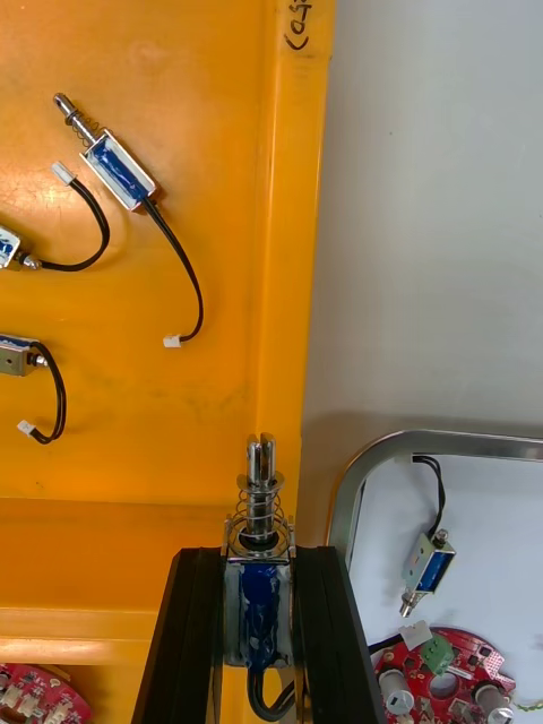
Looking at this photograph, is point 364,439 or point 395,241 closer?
point 395,241

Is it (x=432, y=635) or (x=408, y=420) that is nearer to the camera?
(x=408, y=420)

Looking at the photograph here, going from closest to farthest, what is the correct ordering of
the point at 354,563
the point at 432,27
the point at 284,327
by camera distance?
1. the point at 284,327
2. the point at 432,27
3. the point at 354,563

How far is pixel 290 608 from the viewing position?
9.5cm

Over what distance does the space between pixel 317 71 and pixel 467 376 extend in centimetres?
16.1

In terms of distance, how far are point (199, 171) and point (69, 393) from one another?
0.124 meters

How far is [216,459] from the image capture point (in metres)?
0.232

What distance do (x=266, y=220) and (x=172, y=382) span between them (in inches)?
4.31

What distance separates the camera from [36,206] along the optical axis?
7.72 inches

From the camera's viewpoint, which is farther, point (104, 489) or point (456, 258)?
point (104, 489)

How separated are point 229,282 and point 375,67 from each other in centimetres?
11.1

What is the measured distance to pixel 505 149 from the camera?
7.73 inches

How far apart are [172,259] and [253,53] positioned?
0.092 m

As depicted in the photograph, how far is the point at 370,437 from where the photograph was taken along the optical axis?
231mm

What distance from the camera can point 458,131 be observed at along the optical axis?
0.194 metres

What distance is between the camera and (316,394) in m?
0.225

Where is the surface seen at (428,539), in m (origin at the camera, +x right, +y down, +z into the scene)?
(0.091, 0.102, 0.240)

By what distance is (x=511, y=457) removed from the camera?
0.202 m

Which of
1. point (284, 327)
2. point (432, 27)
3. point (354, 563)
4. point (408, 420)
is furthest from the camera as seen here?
point (354, 563)

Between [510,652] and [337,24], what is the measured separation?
0.354 m

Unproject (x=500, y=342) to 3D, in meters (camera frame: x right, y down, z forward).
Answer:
(0.119, -0.004, 0.219)

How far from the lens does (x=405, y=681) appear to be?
0.258m

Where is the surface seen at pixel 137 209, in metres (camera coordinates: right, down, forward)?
(-0.055, -0.063, 0.198)
